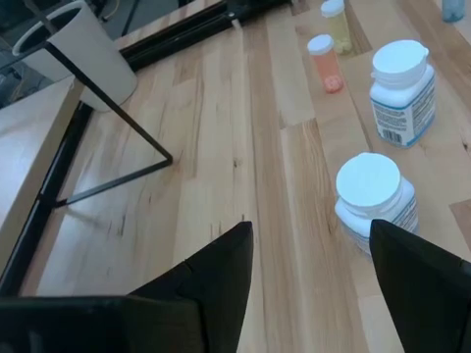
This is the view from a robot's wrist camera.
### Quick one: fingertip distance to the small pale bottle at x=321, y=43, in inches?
~10.9 inches.

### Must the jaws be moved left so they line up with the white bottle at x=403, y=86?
No.

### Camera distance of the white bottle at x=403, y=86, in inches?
~9.8 inches.

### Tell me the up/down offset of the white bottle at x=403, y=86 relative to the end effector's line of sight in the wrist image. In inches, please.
Up by 1.6 inches.

